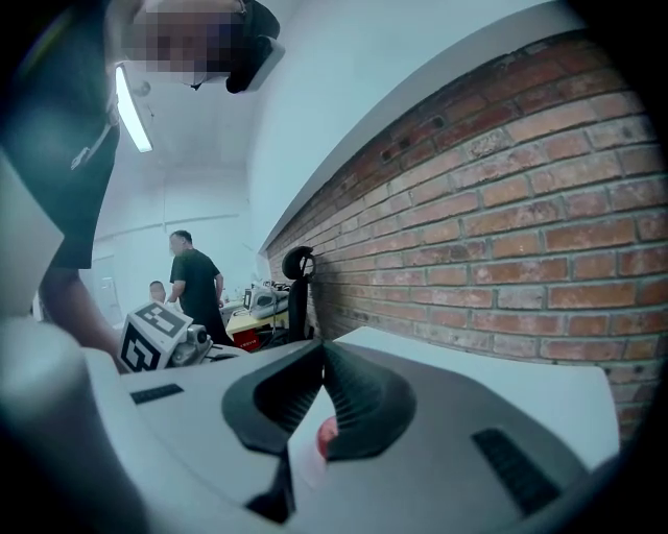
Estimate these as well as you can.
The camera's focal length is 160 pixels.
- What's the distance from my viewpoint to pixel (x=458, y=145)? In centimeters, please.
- around 25.8 centimeters
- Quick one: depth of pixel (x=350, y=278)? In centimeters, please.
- around 68.8 centimeters
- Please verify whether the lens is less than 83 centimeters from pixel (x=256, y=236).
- no
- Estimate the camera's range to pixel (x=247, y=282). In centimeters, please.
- around 208.8 centimeters
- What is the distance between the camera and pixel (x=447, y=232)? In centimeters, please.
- around 33.7 centimeters
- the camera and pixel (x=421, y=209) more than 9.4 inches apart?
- yes
